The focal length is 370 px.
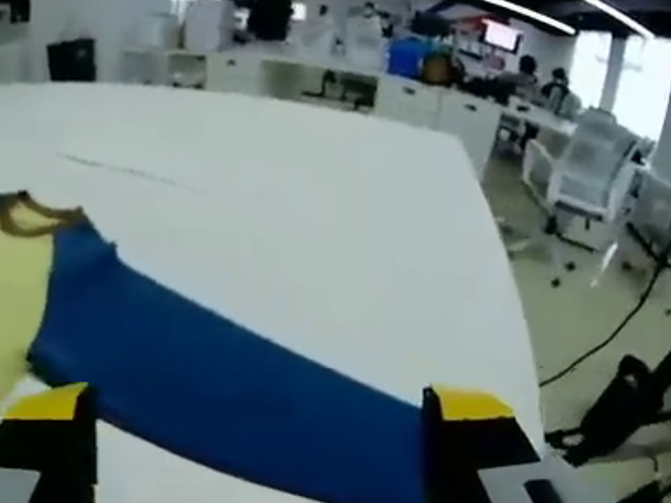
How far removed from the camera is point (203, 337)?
261 millimetres

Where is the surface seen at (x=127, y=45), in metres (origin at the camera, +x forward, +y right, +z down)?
(2.353, -1.672, -1.744)

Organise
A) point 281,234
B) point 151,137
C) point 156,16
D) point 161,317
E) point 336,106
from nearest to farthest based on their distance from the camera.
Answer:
1. point 161,317
2. point 281,234
3. point 151,137
4. point 156,16
5. point 336,106

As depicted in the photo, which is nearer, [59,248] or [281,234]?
[59,248]

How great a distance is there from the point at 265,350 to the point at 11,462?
0.216 metres

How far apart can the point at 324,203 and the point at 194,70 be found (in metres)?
3.587

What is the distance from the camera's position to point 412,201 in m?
0.541

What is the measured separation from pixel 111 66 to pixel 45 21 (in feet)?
2.933

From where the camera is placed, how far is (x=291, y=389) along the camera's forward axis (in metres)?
0.242

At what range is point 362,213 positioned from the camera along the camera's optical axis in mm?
480

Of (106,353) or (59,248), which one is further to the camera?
(59,248)

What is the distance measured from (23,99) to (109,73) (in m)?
1.904

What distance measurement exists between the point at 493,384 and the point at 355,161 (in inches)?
18.19

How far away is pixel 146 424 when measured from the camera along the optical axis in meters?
0.192

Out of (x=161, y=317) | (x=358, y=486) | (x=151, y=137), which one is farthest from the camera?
(x=151, y=137)

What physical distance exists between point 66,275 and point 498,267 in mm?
479

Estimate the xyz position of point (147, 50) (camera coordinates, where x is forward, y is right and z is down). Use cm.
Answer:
(220.9, -136.0, -153.5)

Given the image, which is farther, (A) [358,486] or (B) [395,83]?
(B) [395,83]

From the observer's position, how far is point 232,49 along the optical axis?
2285 mm

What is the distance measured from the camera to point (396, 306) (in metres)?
0.341

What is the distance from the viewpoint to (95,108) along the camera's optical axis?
0.743 m

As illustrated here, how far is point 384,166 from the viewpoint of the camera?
0.641 meters

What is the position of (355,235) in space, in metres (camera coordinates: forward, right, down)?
(0.433, 0.024, -0.018)
